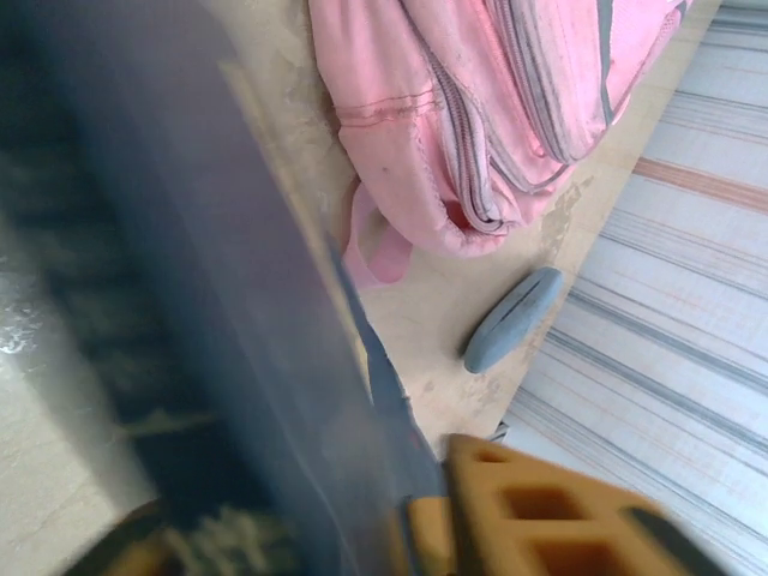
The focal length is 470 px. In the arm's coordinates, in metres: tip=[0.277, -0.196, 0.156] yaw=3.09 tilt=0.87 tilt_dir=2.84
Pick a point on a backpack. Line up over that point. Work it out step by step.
Backpack: pixel (471, 102)
Going straight down, the gripper lands at: (389, 462)
Error right in the image ~ 0.139 m
Error up in the image ~ 0.025 m
Image right, in the arm's axes = (cos(yaw), sin(yaw)) = (cos(3.09), sin(3.09)) = (-0.999, 0.052)
Image up, in the arm's axes = (-sin(yaw), cos(yaw)) = (-0.052, -0.999)
Move = error right * image right + error up * image up = 0.139 * (-0.999, 0.052) + 0.025 * (-0.052, -0.999) = (-0.140, -0.018) m
Goal = tip + move = (0.277, -0.196) + (-0.140, -0.018) = (0.137, -0.214) m
Distance to move = sqrt((-0.140)**2 + (-0.018)**2) = 0.141 m
Lined up to begin with (within 0.02 m)? 0.141 >= 0.02, so no
